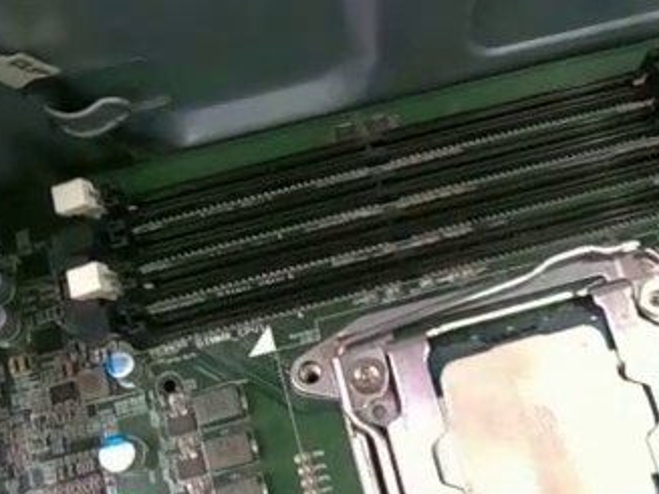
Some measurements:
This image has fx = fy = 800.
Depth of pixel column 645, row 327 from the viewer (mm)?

Pixel column 645, row 327 sits about 177mm away.

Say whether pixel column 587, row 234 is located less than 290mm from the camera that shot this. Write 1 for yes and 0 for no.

1

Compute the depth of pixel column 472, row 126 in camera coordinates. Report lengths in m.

It's 0.198m away.

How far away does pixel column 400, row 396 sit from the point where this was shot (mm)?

It's about 175mm away.

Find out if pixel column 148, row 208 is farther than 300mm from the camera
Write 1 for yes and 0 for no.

0

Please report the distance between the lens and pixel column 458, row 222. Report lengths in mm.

Somewhere near 194mm.

